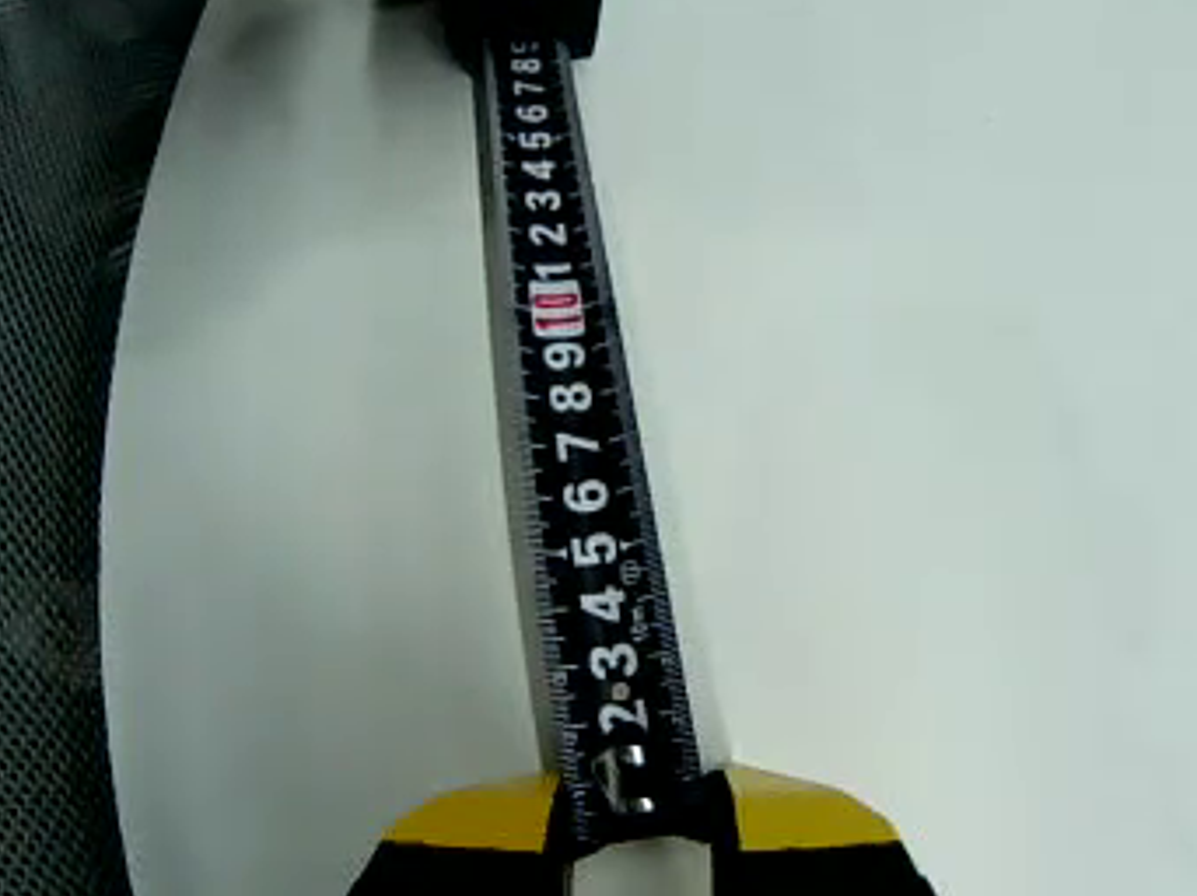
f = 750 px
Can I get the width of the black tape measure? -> Around 2 cm
